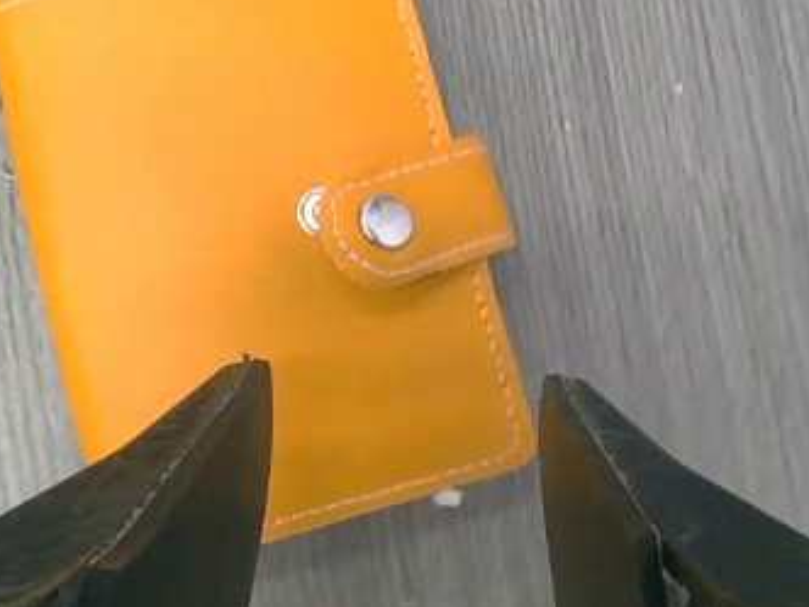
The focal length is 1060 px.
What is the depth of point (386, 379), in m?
0.182
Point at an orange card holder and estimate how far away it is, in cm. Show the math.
Pixel: (261, 203)
Edges: (41, 286), (492, 173)
Apparent span = sqrt((492 - 41)^2 + (286 - 173)^2) = 465 px
Actual span ≈ 8.0 cm
Depth = focal length * actual span / apparent span = 1060 * 8.0 / 465 = 18.2 cm
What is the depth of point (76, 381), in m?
0.177
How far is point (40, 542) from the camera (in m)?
0.084
